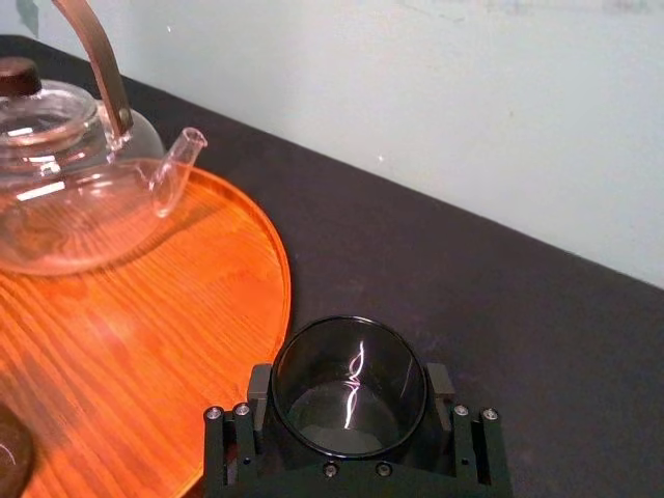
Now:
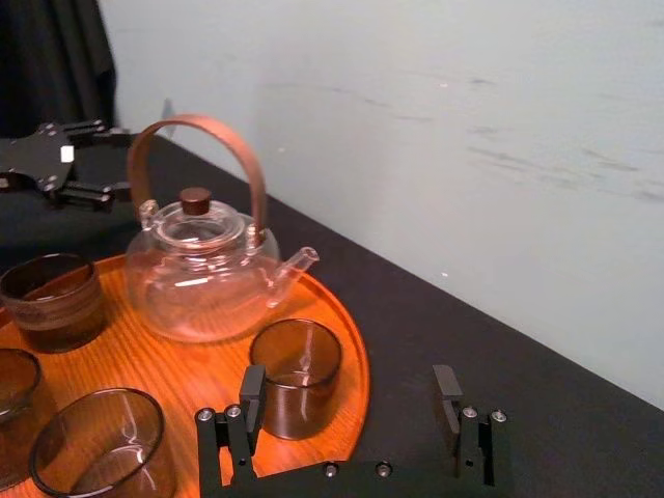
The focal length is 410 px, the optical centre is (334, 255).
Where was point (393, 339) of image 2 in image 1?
[324, 238]
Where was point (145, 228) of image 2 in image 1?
out of view
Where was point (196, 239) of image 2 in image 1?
[30, 130]
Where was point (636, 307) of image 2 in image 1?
[601, 161]
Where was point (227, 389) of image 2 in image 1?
[111, 327]
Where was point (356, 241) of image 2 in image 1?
[276, 134]
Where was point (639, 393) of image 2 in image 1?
[602, 261]
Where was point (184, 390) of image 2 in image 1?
[51, 335]
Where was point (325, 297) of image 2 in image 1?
[235, 198]
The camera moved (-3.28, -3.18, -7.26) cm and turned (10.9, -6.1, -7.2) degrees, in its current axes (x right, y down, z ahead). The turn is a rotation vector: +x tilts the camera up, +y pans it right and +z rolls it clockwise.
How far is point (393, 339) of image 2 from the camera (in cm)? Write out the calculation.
Match in image 1: (324, 238)
Lens distortion: small
Corrected for the turn = (324, 238) rotated by (-10.9, 6.1, 7.2) degrees = (365, 318)
Disparity in x = 365 - 393 = -28 px
Pixels from centre = 365 - 334 = 31 px
Depth = (focal length * move right - pixels from centre * move ahead) / disparity = (410 * (-3.28) - 31 * (-7.26)) / (-28) = (-1344.8 - (-225.06)) / (-28) = -1119.74 / (-28) = 40.0 cm
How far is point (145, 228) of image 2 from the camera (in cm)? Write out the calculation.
Match in image 1: out of view, so can't triangulate
Depth by eye ≈ 37.0 cm
